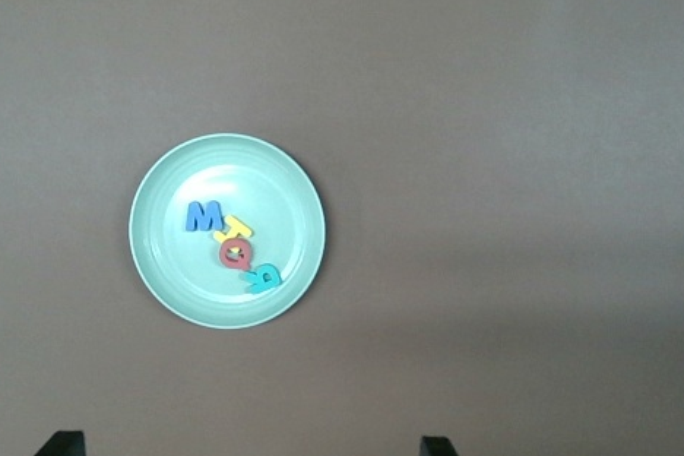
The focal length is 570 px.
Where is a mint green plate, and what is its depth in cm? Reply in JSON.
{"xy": [180, 276], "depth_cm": 60.0}
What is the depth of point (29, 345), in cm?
62.0
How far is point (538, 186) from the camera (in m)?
0.592
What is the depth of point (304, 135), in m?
0.590
